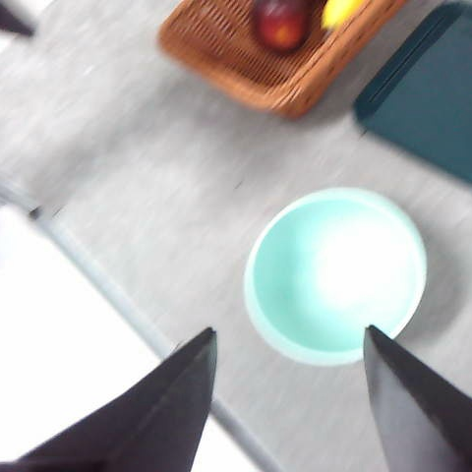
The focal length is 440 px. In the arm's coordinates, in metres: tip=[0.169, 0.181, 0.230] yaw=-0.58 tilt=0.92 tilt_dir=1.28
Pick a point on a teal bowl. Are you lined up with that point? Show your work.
Teal bowl: pixel (335, 267)
Going straight down, the gripper lands at: (397, 420)
Gap right in the picture ~ -0.036 m
Gap up in the picture ~ 0.113 m
Picture right, in the arm's axes = (cos(yaw), sin(yaw)) = (cos(-0.58), sin(-0.58)) = (0.836, -0.548)
Picture up, in the arm's axes = (-sin(yaw), cos(yaw)) = (0.548, 0.836)
Move = gap right * picture right + gap up * picture up = -0.036 * (0.836, -0.548) + 0.113 * (0.548, 0.836) = (0.032, 0.114) m
Goal = tip + move = (0.169, 0.181) + (0.032, 0.114) = (0.201, 0.295) m
Length of the move = sqrt(0.032**2 + 0.114**2) = 0.118 m
Lined up (within 0.02 m)? 0.118 >= 0.02, so no
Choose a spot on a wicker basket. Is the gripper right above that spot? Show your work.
Wicker basket: pixel (206, 34)
Going straight down, the gripper lands at: (397, 420)
Gap right in the picture ~ -0.151 m
Gap up in the picture ~ 0.379 m
Picture right, in the arm's axes = (cos(yaw), sin(yaw)) = (cos(-0.58), sin(-0.58)) = (0.836, -0.548)
Picture up, in the arm's axes = (-sin(yaw), cos(yaw)) = (0.548, 0.836)
Move = gap right * picture right + gap up * picture up = -0.151 * (0.836, -0.548) + 0.379 * (0.548, 0.836) = (0.081, 0.400) m
Goal = tip + move = (0.169, 0.181) + (0.081, 0.400) = (0.250, 0.581) m
Length of the move = sqrt(0.081**2 + 0.400**2) = 0.408 m
Lined up (within 0.02 m)? 0.408 >= 0.02, so no
